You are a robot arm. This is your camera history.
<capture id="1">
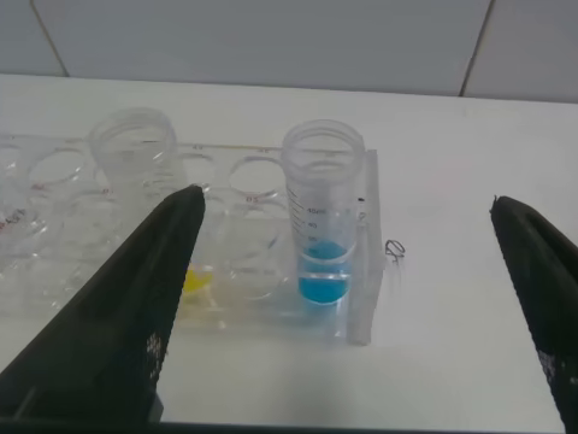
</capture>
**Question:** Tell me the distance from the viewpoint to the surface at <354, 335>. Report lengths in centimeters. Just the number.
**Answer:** 22.1

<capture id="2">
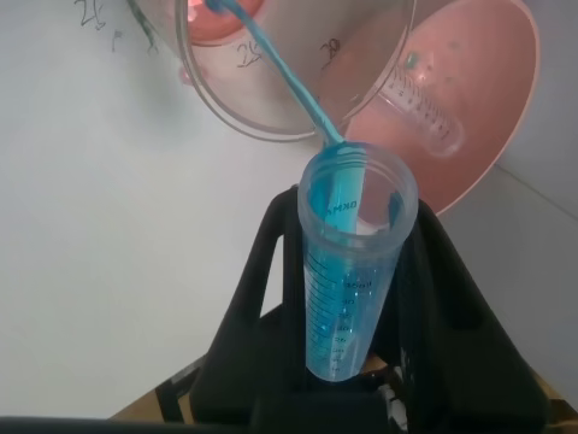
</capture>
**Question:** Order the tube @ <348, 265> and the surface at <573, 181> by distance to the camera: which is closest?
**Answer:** tube @ <348, 265>

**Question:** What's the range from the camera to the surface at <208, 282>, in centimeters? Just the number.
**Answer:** 32.4

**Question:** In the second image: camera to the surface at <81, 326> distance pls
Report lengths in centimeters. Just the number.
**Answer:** 28.9

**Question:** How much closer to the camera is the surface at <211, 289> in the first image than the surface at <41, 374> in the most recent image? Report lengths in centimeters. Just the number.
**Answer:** 6.4

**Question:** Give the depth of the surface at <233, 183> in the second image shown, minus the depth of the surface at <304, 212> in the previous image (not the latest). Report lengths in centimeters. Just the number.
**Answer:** 11.3

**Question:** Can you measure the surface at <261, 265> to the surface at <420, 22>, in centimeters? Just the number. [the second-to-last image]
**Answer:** 25.2

